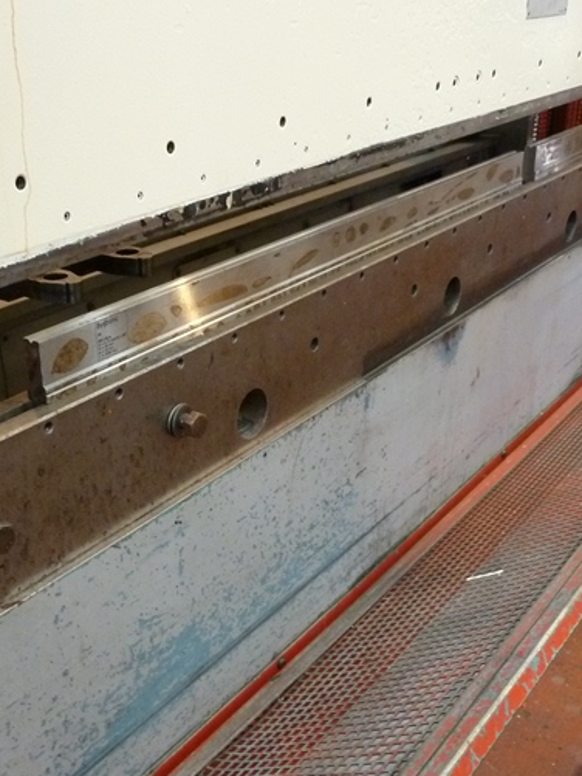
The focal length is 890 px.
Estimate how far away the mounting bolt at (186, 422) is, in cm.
107.5
